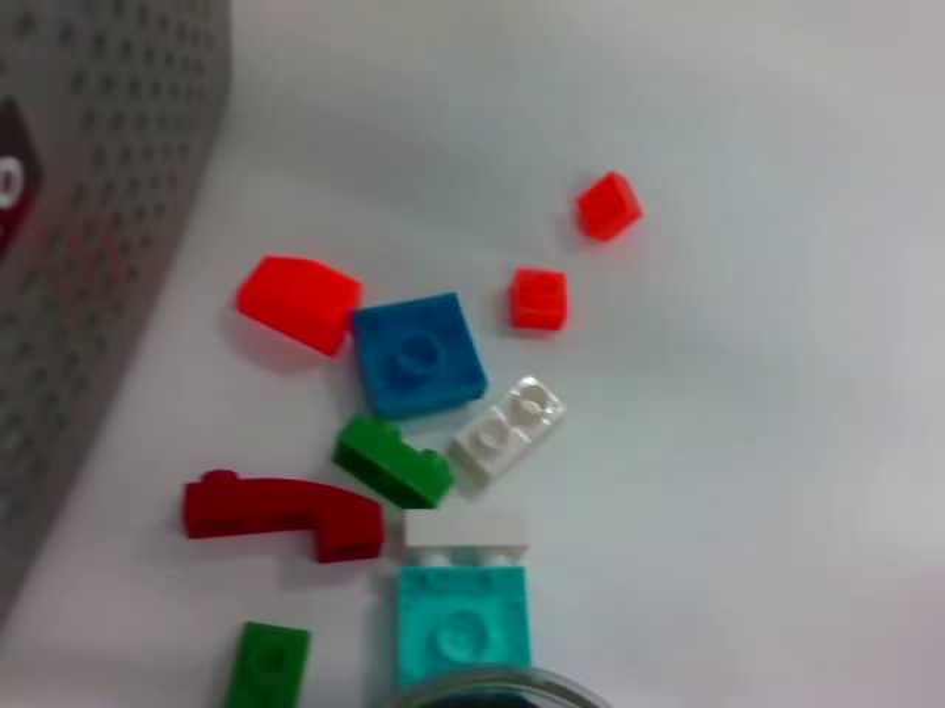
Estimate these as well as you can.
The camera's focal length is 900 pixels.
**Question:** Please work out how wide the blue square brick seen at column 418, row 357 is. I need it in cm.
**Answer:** 3.3 centimetres.

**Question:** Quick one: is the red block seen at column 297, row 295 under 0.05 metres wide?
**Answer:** Yes.

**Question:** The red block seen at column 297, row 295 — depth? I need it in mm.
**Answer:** 248 millimetres.

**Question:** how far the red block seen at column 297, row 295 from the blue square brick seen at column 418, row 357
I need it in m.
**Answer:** 0.038 metres.

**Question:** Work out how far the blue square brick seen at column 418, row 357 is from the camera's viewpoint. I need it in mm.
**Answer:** 252 millimetres.

